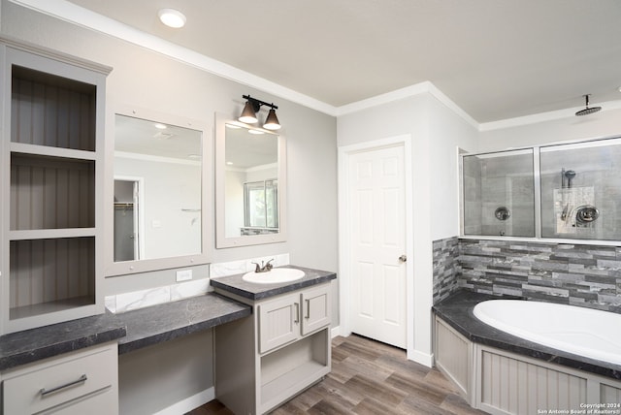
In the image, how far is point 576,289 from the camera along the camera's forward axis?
273 centimetres

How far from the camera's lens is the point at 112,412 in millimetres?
1292

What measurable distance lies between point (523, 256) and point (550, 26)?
213 centimetres

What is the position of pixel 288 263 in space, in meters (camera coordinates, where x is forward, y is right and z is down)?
(2.83, -0.21, 0.54)

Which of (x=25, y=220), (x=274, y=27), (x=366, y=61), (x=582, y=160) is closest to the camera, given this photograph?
(x=25, y=220)

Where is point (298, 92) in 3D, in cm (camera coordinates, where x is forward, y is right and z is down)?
(292, -12, -115)

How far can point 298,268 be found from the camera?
2695 millimetres

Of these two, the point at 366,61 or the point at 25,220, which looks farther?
the point at 366,61

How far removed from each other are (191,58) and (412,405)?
301cm

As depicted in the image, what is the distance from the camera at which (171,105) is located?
2062mm

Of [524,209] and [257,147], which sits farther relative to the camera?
[524,209]

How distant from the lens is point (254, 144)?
2.57m

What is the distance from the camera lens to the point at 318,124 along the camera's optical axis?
3.18 metres

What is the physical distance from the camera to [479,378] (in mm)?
2104

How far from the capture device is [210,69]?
88.7 inches

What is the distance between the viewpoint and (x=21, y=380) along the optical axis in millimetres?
1099

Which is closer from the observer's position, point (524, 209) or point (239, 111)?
point (239, 111)

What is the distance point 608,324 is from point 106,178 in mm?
4029

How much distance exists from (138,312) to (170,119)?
129cm

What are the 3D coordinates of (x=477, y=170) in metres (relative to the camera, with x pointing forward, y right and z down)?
(3.49, 2.00, -0.45)

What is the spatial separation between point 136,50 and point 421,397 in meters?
3.18

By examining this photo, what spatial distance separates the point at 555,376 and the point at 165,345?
98.6 inches

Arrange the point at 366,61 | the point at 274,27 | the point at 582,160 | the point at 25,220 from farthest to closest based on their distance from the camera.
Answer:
the point at 582,160
the point at 366,61
the point at 274,27
the point at 25,220
